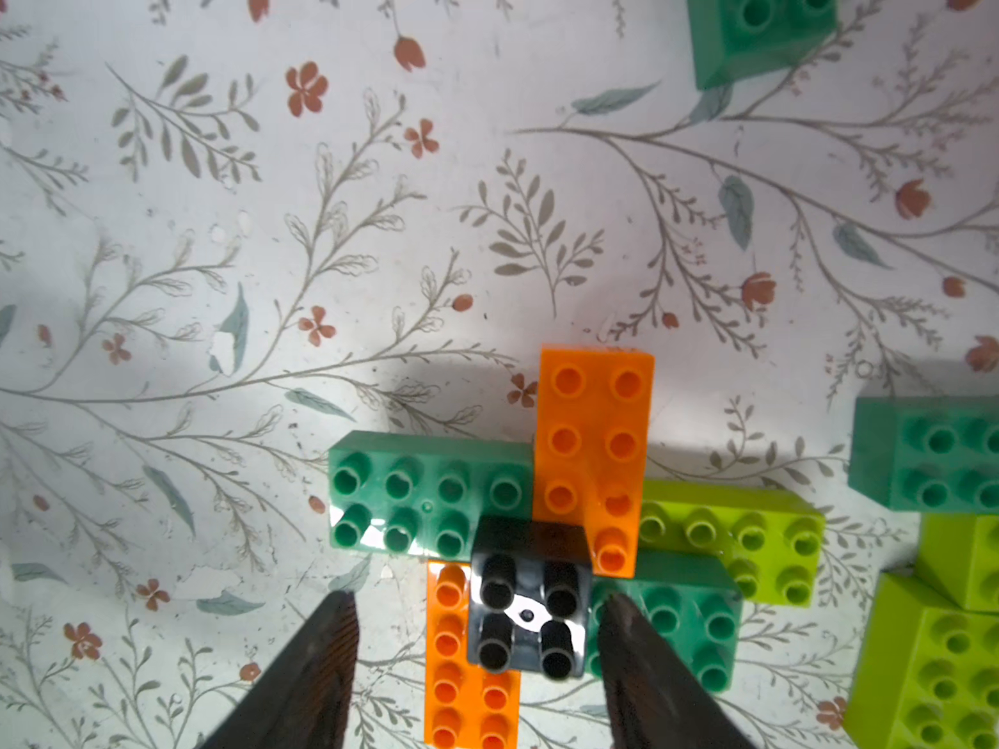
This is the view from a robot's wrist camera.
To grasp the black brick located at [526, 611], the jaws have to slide right.
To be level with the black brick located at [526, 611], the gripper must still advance 1 cm.
